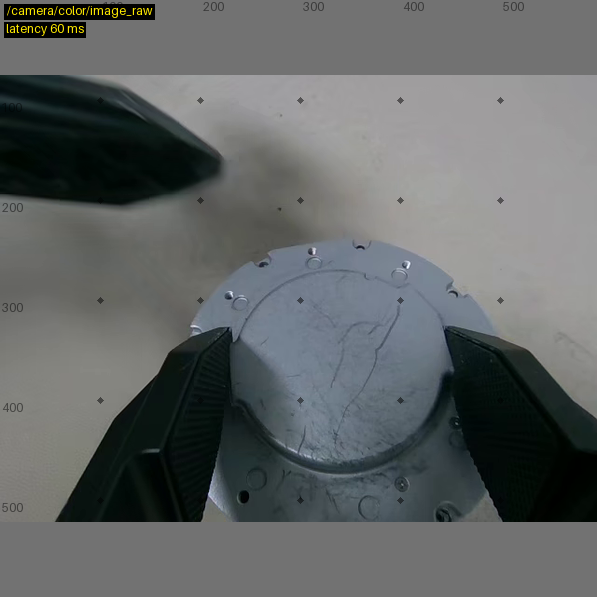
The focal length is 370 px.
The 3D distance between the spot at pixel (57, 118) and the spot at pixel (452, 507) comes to thirteen centimetres.
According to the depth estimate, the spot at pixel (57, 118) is nine centimetres from the camera.
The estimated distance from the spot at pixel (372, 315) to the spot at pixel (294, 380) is three centimetres.
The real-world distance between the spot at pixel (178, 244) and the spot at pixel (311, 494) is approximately thirteen centimetres.
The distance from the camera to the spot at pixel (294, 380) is nine centimetres.
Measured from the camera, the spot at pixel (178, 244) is seventeen centimetres away.
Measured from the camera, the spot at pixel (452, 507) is eight centimetres away.
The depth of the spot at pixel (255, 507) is eight centimetres.
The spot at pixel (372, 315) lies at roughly ten centimetres from the camera.
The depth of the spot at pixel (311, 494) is eight centimetres.
